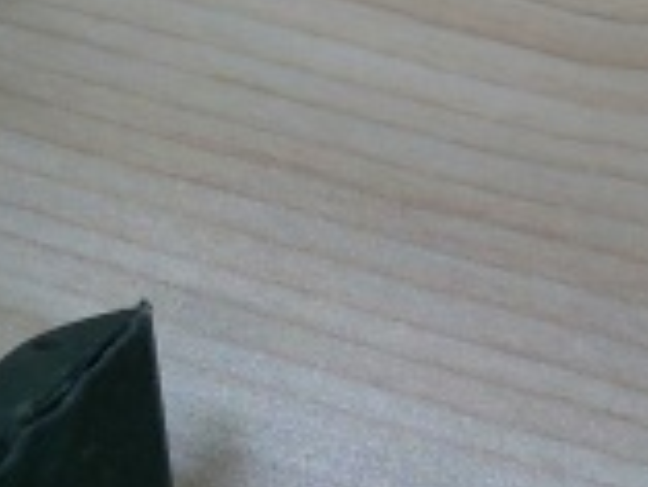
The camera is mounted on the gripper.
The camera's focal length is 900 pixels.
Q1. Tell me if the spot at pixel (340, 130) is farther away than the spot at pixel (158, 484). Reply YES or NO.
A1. YES

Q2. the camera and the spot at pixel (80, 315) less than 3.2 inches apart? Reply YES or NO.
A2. NO

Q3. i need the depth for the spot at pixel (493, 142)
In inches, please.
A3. 4.7 inches

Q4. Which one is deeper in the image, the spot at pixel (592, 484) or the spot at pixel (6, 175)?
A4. the spot at pixel (6, 175)

